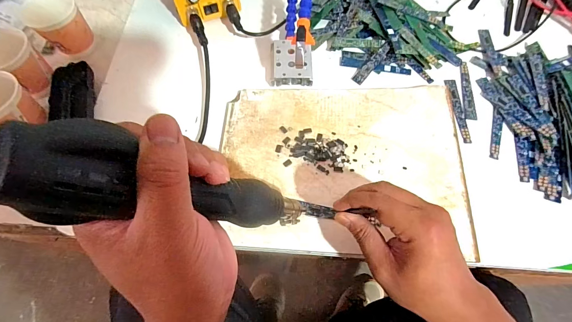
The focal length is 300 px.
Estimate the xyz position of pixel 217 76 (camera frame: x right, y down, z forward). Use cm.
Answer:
(-9.6, -11.8, 42.7)

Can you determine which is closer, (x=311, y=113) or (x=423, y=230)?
(x=423, y=230)

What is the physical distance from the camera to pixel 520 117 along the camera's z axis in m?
0.401

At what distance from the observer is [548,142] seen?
382 mm

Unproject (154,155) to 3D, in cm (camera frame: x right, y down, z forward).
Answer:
(-6.2, -0.3, 14.2)

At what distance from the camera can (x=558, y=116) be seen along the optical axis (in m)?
0.391

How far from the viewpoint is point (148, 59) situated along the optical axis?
17.77 inches

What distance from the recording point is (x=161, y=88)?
43.2 centimetres

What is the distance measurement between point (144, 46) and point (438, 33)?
442 millimetres

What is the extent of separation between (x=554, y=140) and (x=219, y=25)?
487mm

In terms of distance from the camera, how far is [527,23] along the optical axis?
1.557 ft

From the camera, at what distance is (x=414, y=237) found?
0.239 m

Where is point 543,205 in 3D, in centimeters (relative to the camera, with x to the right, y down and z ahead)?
(30.8, 5.3, 36.5)

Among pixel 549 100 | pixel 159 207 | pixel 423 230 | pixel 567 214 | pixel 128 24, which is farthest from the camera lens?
pixel 128 24

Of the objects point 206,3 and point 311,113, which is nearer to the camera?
point 311,113

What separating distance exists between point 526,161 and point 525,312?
255 millimetres

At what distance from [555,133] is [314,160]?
0.307 m

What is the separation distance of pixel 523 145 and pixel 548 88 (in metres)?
0.092

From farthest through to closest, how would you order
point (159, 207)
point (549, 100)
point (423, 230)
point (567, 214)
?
point (549, 100) > point (567, 214) > point (423, 230) > point (159, 207)

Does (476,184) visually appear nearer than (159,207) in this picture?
No

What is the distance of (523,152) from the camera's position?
38.9 centimetres

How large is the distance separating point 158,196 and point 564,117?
48.9 centimetres

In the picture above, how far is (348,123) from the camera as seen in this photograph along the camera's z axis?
0.397 meters
